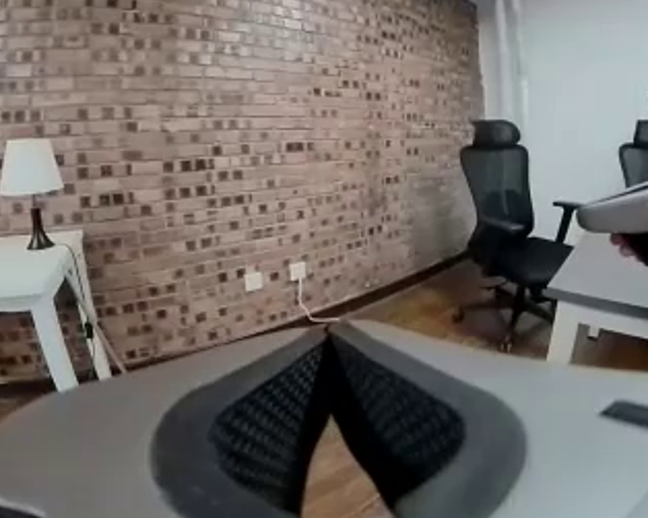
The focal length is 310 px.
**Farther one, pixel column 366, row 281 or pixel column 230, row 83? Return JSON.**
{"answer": "pixel column 366, row 281"}

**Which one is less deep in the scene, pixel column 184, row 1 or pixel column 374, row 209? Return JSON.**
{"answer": "pixel column 184, row 1"}

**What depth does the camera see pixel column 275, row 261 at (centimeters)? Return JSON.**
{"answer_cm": 156}

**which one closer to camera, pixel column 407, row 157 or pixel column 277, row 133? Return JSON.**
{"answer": "pixel column 277, row 133"}

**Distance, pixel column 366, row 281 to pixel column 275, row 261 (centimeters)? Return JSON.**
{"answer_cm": 64}

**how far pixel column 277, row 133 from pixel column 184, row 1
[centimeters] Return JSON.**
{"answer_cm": 73}

